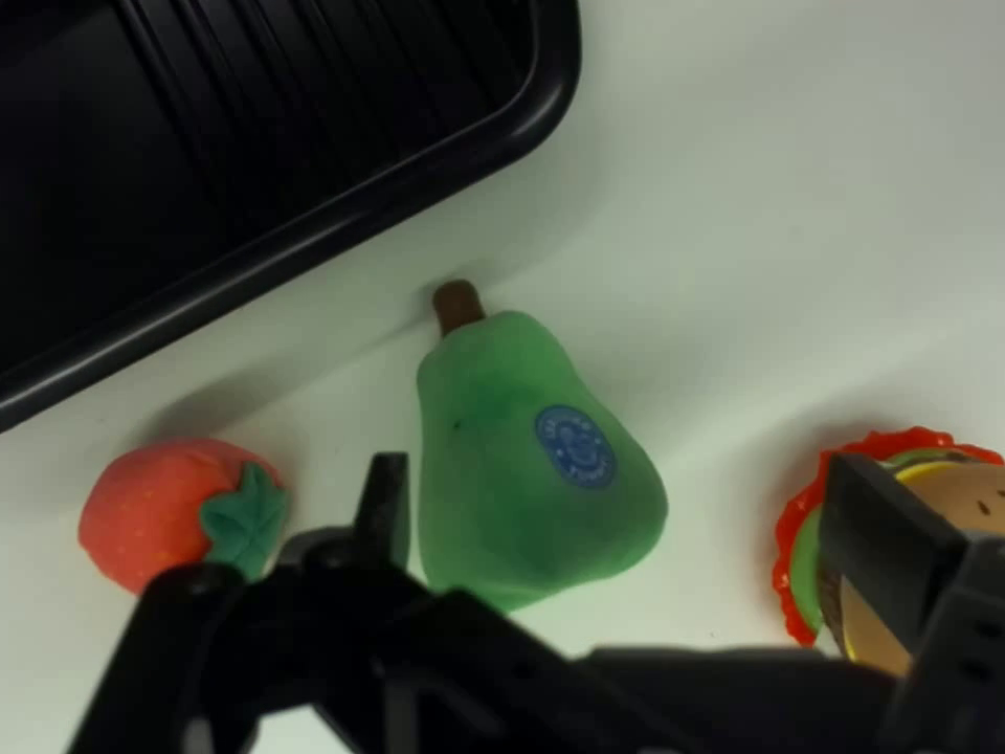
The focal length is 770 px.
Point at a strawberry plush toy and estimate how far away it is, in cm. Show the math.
Pixel: (188, 501)
Endpoints: (79, 525), (286, 502)
Size in pixels = sqrt((286 - 79)^2 + (525 - 502)^2) = 208 px
True size ≈ 5.6 cm
Depth = focal length * true size / size in pixels = 770 * 5.6 / 208 = 20.7 cm
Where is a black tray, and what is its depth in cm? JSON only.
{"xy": [86, 163], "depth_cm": 24.7}
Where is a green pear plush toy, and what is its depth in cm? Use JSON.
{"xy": [541, 495], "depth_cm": 16.1}
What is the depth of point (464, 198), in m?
0.240
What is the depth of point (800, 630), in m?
0.229
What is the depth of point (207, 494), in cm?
20.2
